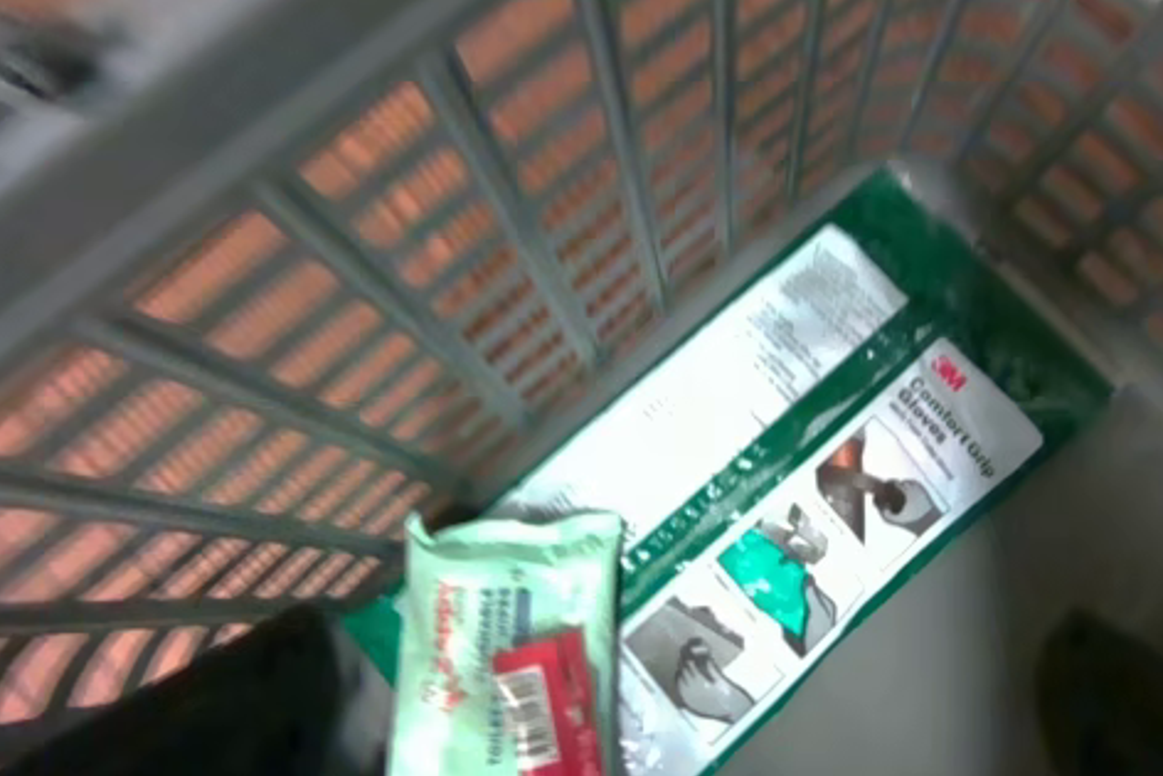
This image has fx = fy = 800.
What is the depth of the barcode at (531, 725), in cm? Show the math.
True size ≈ 3.3 cm
Edges: (517, 670), (541, 765)
Apparent size = √((541 − 517)² + (765 − 670)²) = 98 px
Depth = focal length × true size ÷ apparent size = 800 × 3.3 ÷ 98 = 26.9 cm
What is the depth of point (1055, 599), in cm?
32.2
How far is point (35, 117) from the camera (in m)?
0.105
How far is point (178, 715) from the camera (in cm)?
6.9
